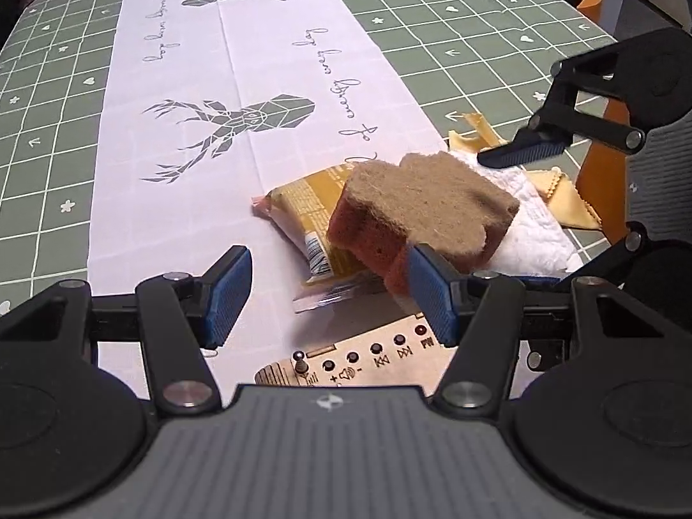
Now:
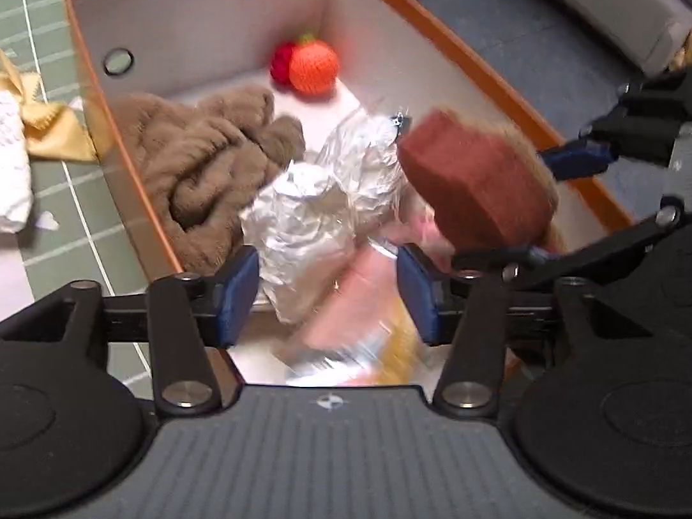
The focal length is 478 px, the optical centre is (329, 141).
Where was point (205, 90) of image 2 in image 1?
hidden
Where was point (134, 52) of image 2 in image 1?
hidden
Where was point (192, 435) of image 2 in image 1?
on the gripper
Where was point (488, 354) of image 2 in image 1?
on the gripper
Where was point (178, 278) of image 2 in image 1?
on the gripper
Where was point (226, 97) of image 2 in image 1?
out of view
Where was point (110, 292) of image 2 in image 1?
hidden
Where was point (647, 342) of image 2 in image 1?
on the gripper
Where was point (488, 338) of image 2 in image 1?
on the gripper
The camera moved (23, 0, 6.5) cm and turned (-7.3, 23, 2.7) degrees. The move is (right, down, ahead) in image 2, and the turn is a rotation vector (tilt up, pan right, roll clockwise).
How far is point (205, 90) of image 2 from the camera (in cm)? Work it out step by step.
Match in image 1: hidden, so can't triangulate
Depth by eye ≈ 37.7 cm
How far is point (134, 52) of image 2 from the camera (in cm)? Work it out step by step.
Match in image 1: hidden, so can't triangulate
Depth by eye ≈ 31.5 cm
